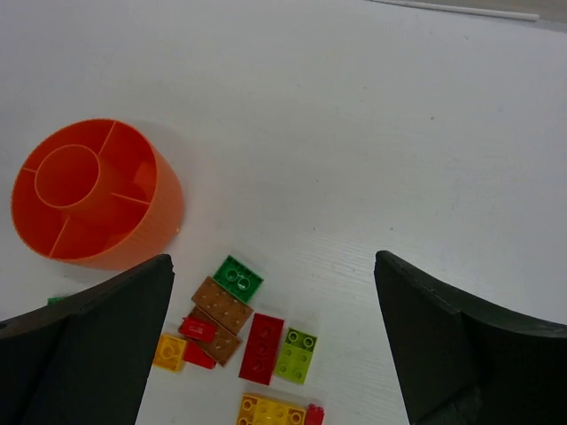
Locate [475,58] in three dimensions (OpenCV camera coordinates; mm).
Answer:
(250, -205, 455)

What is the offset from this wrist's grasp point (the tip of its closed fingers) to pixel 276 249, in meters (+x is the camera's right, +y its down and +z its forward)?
(-0.004, 0.019, 0.249)

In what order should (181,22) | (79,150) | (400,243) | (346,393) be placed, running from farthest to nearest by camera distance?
(181,22) > (400,243) > (346,393) > (79,150)

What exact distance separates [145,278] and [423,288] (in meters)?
0.090

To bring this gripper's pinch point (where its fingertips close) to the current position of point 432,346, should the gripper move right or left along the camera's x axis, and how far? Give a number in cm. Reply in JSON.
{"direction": "right", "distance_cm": 4.4}

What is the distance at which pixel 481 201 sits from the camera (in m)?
0.397

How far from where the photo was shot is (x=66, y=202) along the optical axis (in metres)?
0.336

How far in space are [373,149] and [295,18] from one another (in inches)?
9.17

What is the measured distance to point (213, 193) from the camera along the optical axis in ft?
1.391

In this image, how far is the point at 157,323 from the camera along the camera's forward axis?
0.426 feet

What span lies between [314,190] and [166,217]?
0.169 metres

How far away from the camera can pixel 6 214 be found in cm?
43.7

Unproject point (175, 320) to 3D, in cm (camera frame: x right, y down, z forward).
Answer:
(-12.0, 11.5, 38.3)

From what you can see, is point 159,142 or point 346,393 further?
point 159,142

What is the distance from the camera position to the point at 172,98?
470 mm

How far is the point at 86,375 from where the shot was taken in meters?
0.085

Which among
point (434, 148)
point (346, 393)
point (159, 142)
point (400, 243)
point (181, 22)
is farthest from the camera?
point (181, 22)

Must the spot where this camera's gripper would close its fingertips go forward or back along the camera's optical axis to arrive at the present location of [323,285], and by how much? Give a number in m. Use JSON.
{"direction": "forward", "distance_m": 0.233}

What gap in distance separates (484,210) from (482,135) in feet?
0.318

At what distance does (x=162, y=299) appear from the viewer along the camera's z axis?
13.7 cm

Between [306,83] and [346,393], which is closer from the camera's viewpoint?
[346,393]

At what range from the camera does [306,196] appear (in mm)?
414

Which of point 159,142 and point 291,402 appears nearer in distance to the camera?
point 291,402

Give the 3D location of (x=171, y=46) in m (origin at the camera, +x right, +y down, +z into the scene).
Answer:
(-0.163, -0.242, 0.498)

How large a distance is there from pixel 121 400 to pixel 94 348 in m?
0.025

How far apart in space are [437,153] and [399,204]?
82mm

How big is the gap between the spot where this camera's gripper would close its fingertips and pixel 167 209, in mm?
234
